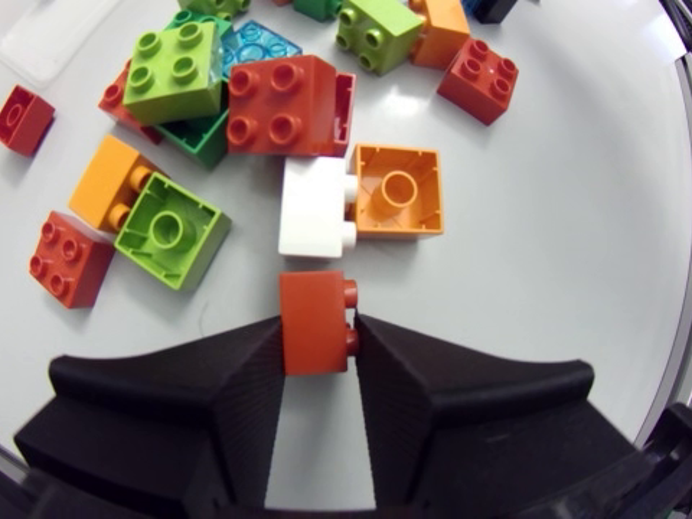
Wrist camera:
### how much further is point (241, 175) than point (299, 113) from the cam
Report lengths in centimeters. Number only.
3.7

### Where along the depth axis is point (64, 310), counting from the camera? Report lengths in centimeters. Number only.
11.0

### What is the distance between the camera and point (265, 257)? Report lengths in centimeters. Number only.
12.5

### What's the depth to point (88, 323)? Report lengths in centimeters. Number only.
11.2

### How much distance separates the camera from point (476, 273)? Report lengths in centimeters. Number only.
13.6

